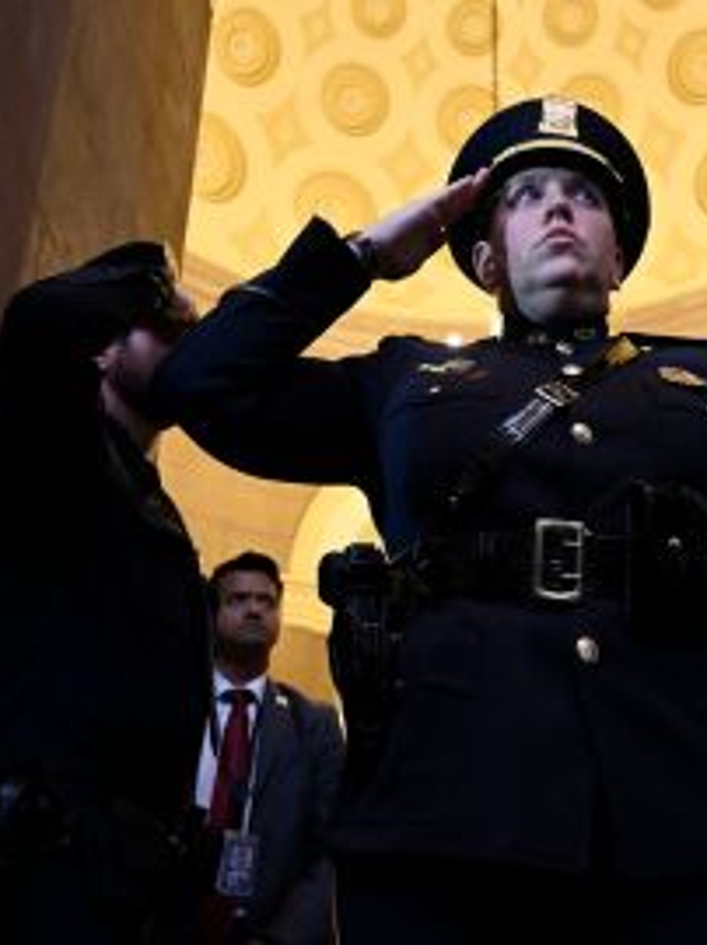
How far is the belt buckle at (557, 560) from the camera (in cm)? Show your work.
Edges: (561, 519), (562, 603)
True span ≈ 9.2 cm
Apparent span = √((562 - 561)² + (603 - 519)²) = 84 px
Focal length ≈ 1460 px
Depth = focal length · true span / apparent span = 1460 · 9.2 / 84 = 159.9 cm
